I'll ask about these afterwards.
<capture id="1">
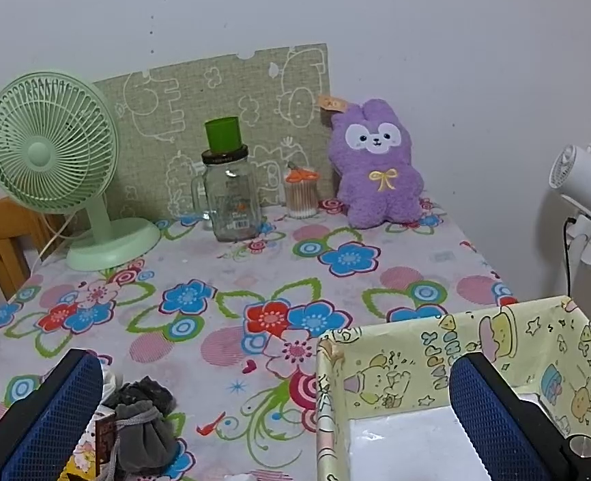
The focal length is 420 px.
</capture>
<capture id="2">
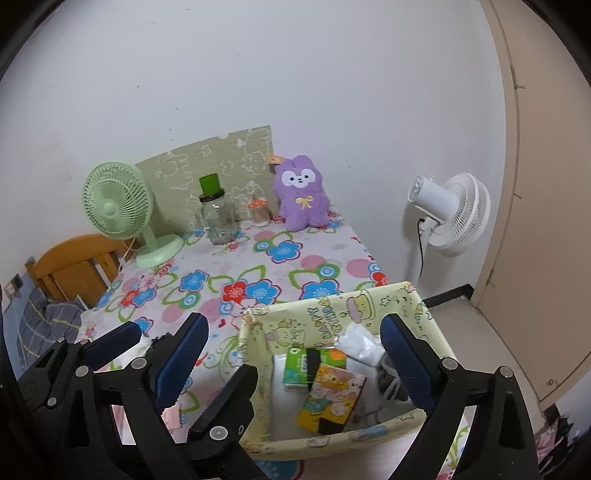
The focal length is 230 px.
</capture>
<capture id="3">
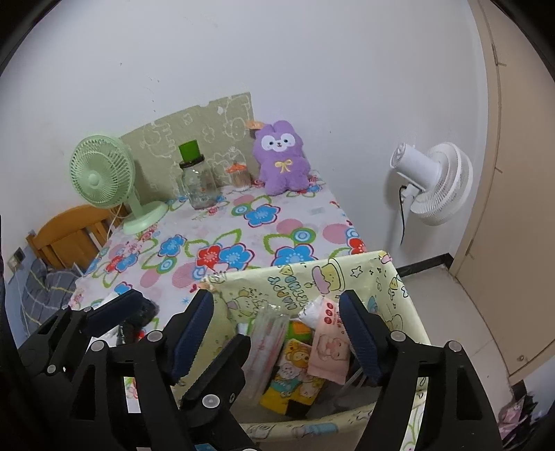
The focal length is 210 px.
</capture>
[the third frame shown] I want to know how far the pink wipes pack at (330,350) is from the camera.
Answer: 0.174 m
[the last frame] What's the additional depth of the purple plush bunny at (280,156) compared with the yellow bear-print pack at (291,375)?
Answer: 0.364 m
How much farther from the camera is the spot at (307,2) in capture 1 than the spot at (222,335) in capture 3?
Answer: 0.427 m
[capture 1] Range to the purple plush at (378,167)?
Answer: 0.637 m
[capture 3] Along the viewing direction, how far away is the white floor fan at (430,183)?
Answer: 0.517 m
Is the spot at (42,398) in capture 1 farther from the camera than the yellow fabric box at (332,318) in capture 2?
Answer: no
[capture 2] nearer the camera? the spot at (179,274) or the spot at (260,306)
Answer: the spot at (260,306)
